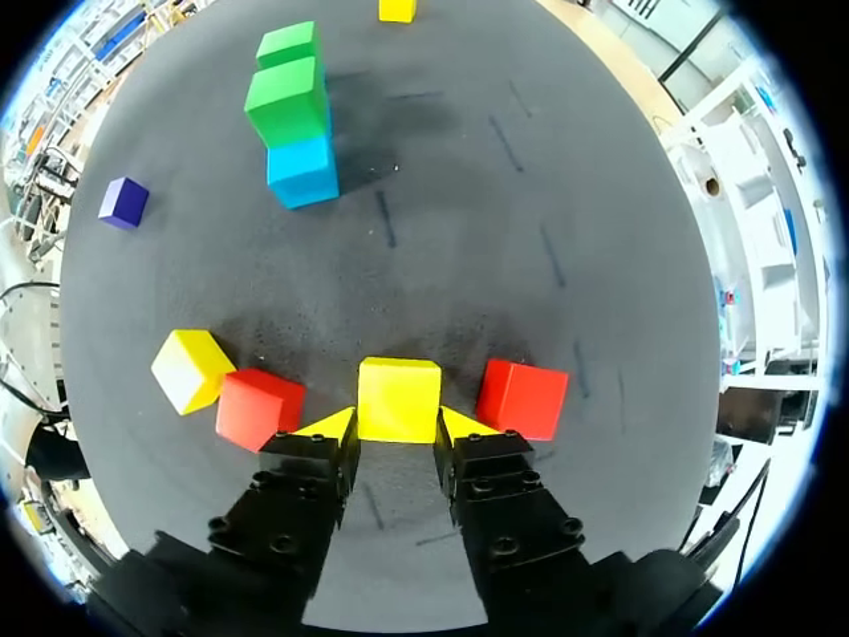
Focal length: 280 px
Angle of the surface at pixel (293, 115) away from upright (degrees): 1°
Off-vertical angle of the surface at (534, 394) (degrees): 90°
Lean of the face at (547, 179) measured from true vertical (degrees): 90°
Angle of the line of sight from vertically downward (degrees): 6°
